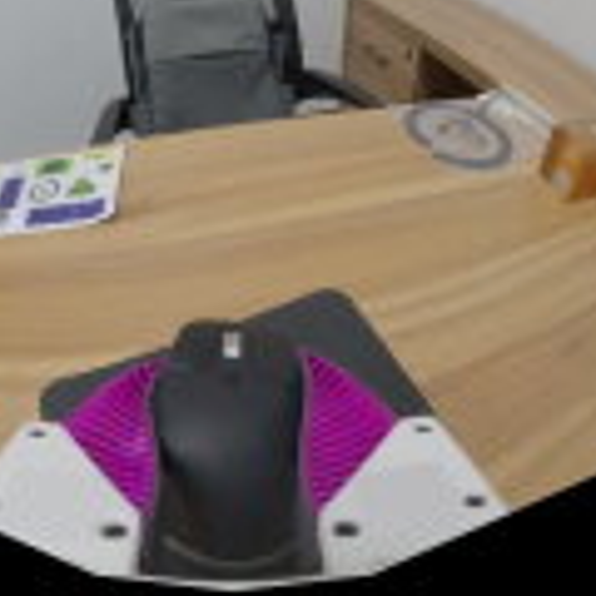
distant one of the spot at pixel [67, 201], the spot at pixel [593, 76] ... The spot at pixel [593, 76]
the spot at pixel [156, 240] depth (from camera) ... 0.38 metres
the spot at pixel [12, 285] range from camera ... 0.33 metres
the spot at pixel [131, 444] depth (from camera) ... 0.10 metres
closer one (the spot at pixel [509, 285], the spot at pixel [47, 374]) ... The spot at pixel [47, 374]
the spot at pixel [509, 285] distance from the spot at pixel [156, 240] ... 0.33 metres
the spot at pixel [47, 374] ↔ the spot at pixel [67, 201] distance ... 0.21 metres
